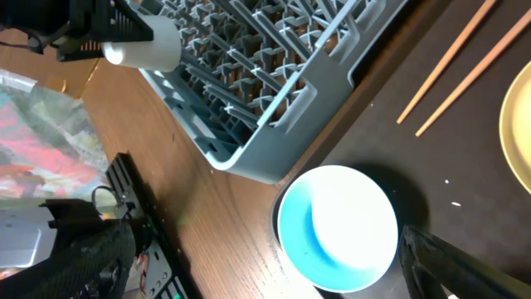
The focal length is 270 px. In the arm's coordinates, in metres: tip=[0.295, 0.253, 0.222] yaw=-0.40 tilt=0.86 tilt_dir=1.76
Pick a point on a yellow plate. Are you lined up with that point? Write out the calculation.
Yellow plate: pixel (515, 116)
Going straight down, the gripper lands at: (379, 230)
Gap right in the image ≈ 0.120 m
Gap up in the image ≈ 0.099 m
Image right, in the arm's axes = (cos(yaw), sin(yaw)) = (cos(-0.40), sin(-0.40)) = (0.921, -0.389)
Image up, in the arm's axes = (-sin(yaw), cos(yaw)) = (0.389, 0.921)
Move = gap right × image right + gap up × image up = 0.120 × (0.921, -0.389) + 0.099 × (0.389, 0.921) = (0.149, 0.044) m
Target = tip + move = (0.295, 0.253) + (0.149, 0.044) = (0.444, 0.297) m
Length of the move = √(0.149² + 0.044²) = 0.155 m
Lined up (within 0.02 m)? 0.155 ≥ 0.02, so no
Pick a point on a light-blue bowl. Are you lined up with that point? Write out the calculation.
Light-blue bowl: pixel (336, 277)
Going straight down, the gripper lands at: (379, 230)
Gap right in the image ≈ -0.042 m
Gap up in the image ≈ -0.046 m
Image right, in the arm's axes = (cos(yaw), sin(yaw)) = (cos(-0.40), sin(-0.40)) = (0.921, -0.389)
Image up, in the arm's axes = (-sin(yaw), cos(yaw)) = (0.389, 0.921)
Move = gap right × image right + gap up × image up = -0.042 × (0.921, -0.389) + (-0.046) × (0.389, 0.921) = (-0.057, -0.026) m
Target = tip + move = (0.295, 0.253) + (-0.057, -0.026) = (0.238, 0.227) m
Length of the move = √((-0.057)² + (-0.026)²) = 0.063 m
Lined up (within 0.02 m)? 0.063 ≥ 0.02, so no
